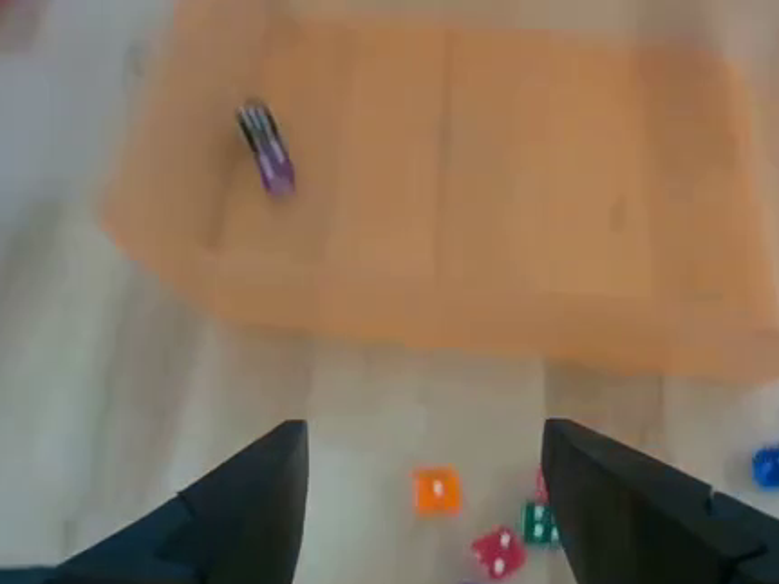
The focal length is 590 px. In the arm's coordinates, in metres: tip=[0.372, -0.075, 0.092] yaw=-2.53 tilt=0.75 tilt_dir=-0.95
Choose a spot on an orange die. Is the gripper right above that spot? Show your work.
Orange die: pixel (438, 480)
Spot straight below the gripper: (412, 501)
Gap right in the picture ≈ 0.009 m
Gap up in the picture ≈ 0.006 m
Picture right, in the arm's axes = (cos(yaw), sin(yaw)) = (cos(-2.53), sin(-2.53)) = (-0.819, -0.574)
Picture up, in the arm's axes = (-sin(yaw), cos(yaw)) = (0.574, -0.819)
Move = gap right * picture right + gap up * picture up = 0.009 * (-0.819, -0.574) + 0.006 * (0.574, -0.819) = (-0.004, -0.010) m
Goal = tip + move = (0.372, -0.075) + (-0.004, -0.010) = (0.368, -0.085) m
Distance to move = sqrt((-0.004)^2 + (-0.010)^2) = 0.011 m
Lined up (within 0.02 m)? 0.011 < 0.02, so yes
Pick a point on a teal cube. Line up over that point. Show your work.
Teal cube: pixel (539, 539)
Spot straight below the gripper: (412, 501)
Gap right in the picture ≈ 0.042 m
Gap up in the picture ≈ -0.013 m
Picture right, in the arm's axes = (cos(yaw), sin(yaw)) = (cos(-2.53), sin(-2.53)) = (-0.819, -0.574)
Picture up, in the arm's axes = (-sin(yaw), cos(yaw)) = (0.574, -0.819)
Move = gap right * picture right + gap up * picture up = 0.042 * (-0.819, -0.574) + (-0.013) * (0.574, -0.819) = (-0.042, -0.013) m
Goal = tip + move = (0.372, -0.075) + (-0.042, -0.013) = (0.330, -0.088) m
Distance to move = sqrt((-0.042)^2 + (-0.013)^2) = 0.044 m
Already lined up (within 0.02 m)? 0.044 >= 0.02, so no
